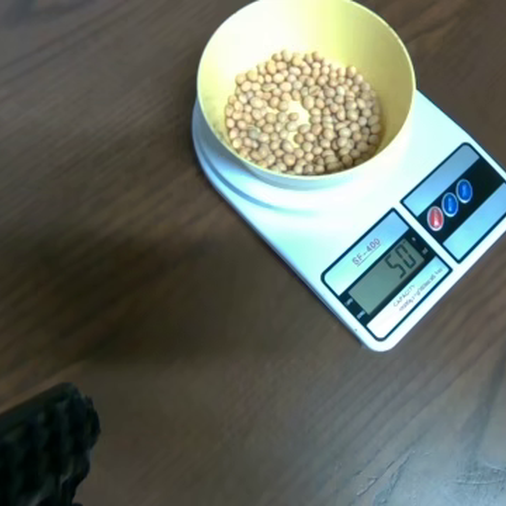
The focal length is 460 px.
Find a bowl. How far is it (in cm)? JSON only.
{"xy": [331, 27], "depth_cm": 28.9}
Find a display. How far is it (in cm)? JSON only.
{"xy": [397, 266], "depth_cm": 28.6}
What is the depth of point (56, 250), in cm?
29.7
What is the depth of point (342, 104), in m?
0.286
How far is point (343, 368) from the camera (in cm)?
28.2
